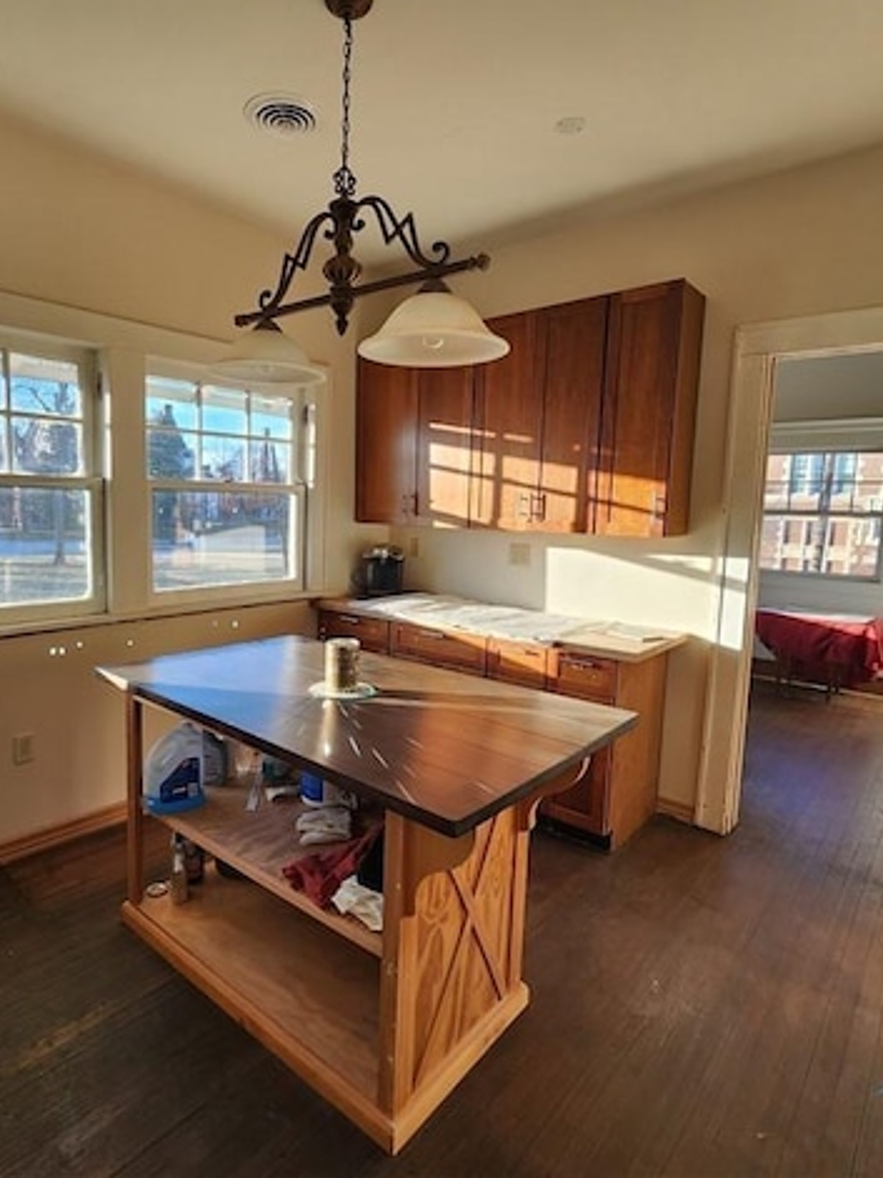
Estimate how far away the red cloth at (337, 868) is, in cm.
174.5
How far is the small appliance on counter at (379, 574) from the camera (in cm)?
395.7
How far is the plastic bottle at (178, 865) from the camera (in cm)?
227.3
